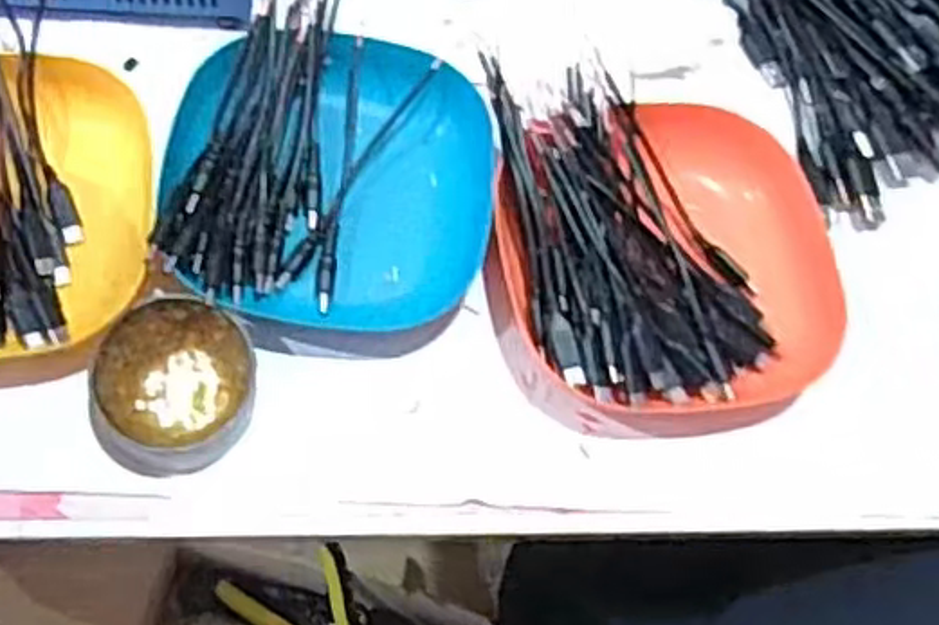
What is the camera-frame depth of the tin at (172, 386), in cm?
42.9
